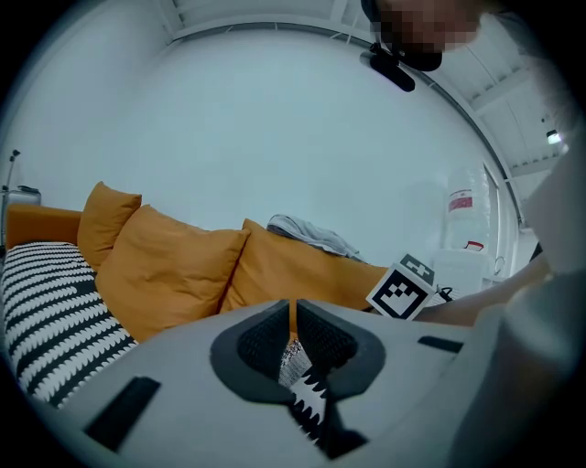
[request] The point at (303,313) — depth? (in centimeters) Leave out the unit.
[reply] 9.3
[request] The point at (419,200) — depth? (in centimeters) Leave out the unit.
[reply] 57.6
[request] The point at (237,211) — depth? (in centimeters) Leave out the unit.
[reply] 51.8
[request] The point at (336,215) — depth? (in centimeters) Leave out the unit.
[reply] 54.2
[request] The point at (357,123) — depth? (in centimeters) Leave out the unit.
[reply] 56.9
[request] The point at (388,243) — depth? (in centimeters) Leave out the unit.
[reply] 55.1
